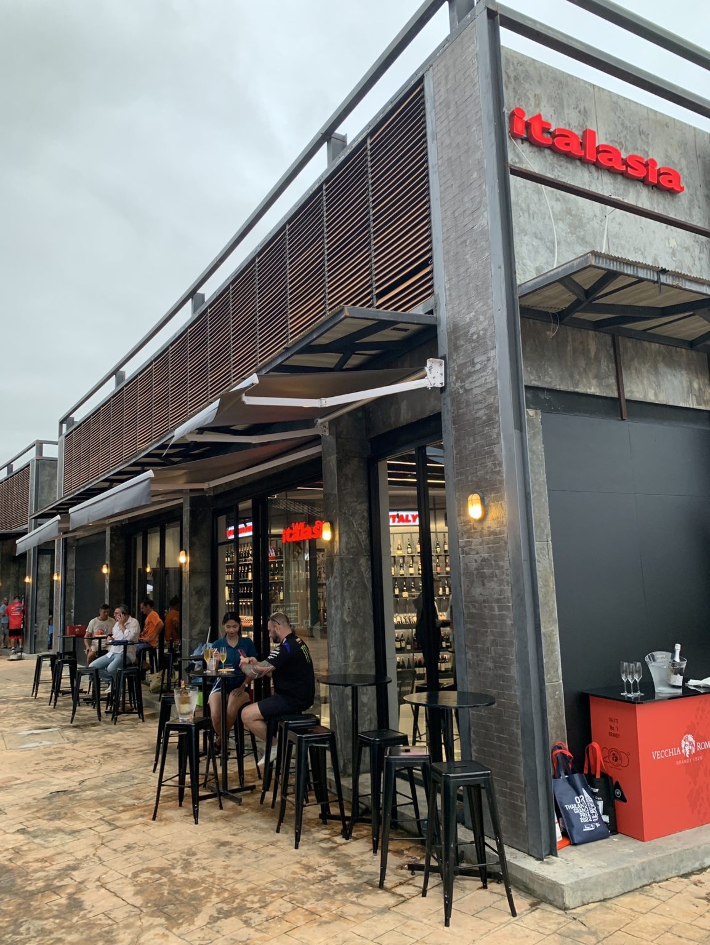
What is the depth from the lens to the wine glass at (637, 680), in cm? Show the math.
Opposite edges: (636, 661), (639, 698)
Real size across the view ≈ 24.4 cm
Size in the image = sqrt((639 - 636)^2 + (698 - 661)^2) = 37 px
Focal length ≈ 680 px
Distance = focal length * real size / size in the image = 680 * 24.4 / 37 = 448.4 cm
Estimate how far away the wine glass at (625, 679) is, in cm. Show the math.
Opposite edges: (623, 661), (628, 697)
Real size across the view ≈ 23.7 cm
Size in the image = sqrt((628 - 623)^2 + (697 - 661)^2) = 36 px
Distance = focal length * real size / size in the image = 680 * 23.7 / 36 = 447.7 cm
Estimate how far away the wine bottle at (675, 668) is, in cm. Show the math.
Opposite edges: (680, 644), (674, 688)
Real size across the view ≈ 30.3 cm
Size in the image = sqrt((680 - 674)^2 + (688 - 644)^2) = 44 px
Distance = focal length * real size / size in the image = 680 * 30.3 / 44 = 468.3 cm
